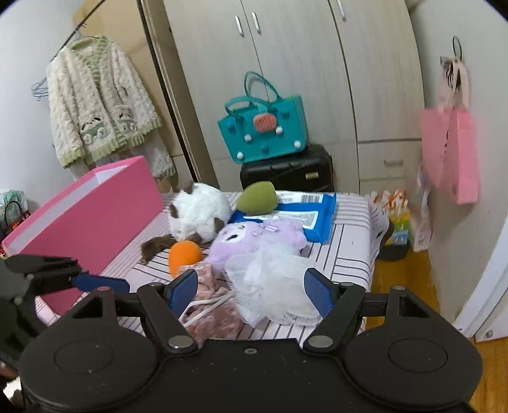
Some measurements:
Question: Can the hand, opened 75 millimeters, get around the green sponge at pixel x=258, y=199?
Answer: Yes.

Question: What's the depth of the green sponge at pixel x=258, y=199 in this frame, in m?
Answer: 0.281 meters.

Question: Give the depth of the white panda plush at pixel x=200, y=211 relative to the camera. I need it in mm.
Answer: 270 millimeters.

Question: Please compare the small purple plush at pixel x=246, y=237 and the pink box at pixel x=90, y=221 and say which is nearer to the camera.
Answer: The small purple plush.

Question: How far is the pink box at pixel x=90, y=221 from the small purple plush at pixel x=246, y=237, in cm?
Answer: 23.2 centimeters.

